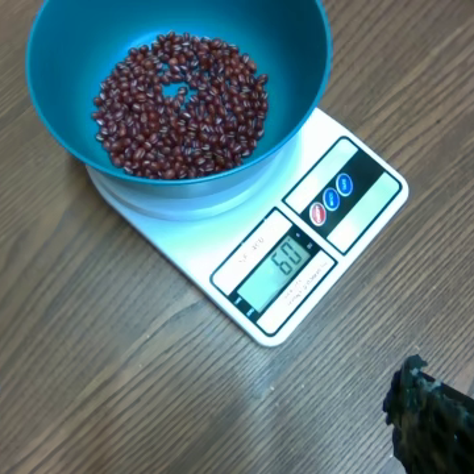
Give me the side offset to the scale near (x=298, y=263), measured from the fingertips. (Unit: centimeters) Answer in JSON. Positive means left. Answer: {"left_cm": -6.9}
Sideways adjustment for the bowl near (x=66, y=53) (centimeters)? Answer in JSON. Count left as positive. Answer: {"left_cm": 7.9}
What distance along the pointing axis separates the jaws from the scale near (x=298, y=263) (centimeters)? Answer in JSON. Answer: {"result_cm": 17.2}
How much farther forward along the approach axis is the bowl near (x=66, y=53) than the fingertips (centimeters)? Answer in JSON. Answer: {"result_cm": 22.0}
